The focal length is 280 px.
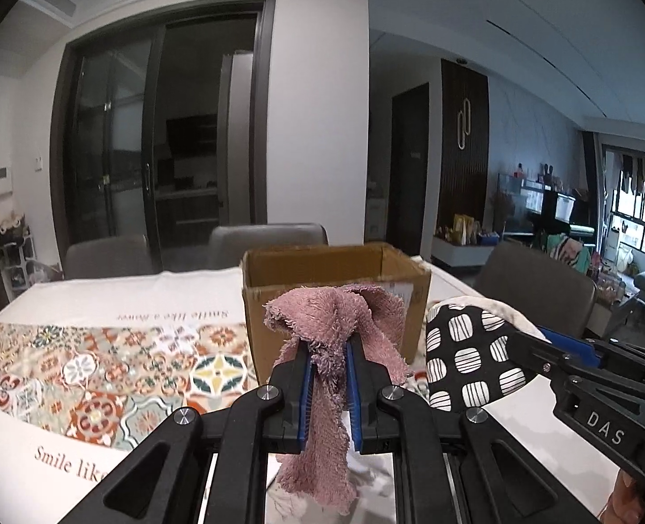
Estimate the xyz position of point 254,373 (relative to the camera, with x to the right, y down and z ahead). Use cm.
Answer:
(-9.9, 15.9, 36.2)

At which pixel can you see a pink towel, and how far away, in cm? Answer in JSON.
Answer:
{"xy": [333, 320], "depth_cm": 10.8}

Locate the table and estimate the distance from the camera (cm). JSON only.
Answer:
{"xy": [110, 289], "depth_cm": 59.4}

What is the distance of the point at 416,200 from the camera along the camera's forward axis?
3.010 m

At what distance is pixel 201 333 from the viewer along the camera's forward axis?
1.474 ft

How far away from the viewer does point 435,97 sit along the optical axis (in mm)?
2287

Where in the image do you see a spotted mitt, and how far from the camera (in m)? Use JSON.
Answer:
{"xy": [467, 360], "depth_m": 0.151}

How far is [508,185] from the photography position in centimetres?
255.2

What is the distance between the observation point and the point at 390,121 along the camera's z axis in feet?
10.938

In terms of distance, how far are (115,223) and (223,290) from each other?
1408 mm

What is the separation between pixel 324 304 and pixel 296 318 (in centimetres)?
1.3

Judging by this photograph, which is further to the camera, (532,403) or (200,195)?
(200,195)

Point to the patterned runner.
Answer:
(87, 369)

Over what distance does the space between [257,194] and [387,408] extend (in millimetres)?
1514

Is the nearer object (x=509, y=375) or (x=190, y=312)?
(x=509, y=375)

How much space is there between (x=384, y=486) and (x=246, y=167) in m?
1.599

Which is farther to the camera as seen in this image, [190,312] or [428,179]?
[428,179]

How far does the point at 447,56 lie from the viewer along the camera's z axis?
196.6 cm

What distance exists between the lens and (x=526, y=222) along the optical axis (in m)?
2.776

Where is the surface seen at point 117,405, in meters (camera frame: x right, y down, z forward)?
(-0.284, 0.193, 0.259)

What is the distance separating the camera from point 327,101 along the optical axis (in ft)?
4.467
